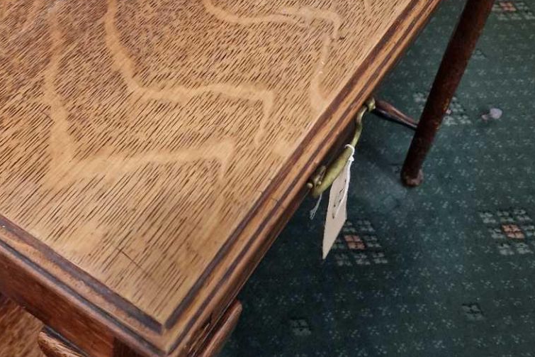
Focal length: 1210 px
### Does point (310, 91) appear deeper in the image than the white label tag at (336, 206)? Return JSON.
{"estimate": false}

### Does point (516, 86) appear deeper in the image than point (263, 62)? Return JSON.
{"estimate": true}

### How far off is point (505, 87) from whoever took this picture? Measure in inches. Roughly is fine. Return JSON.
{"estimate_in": 67}

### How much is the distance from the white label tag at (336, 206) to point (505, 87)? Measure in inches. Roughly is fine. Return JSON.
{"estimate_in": 36}

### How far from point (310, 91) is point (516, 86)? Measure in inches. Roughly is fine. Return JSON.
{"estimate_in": 42}

